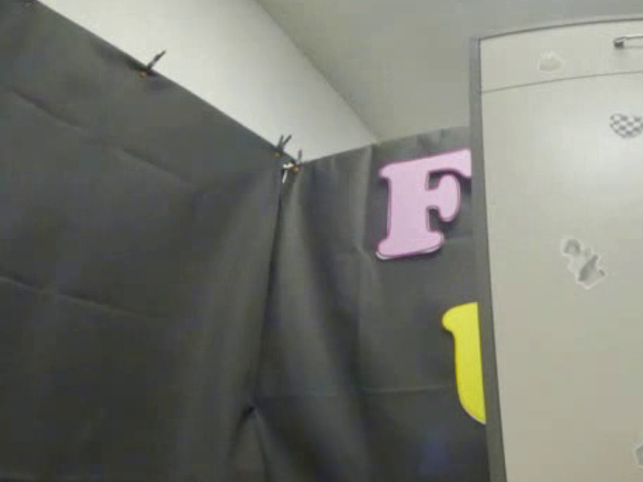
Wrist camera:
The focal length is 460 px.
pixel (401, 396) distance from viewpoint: 105.4 cm.
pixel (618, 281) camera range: 38.5 cm.
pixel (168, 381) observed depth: 97.6 cm.
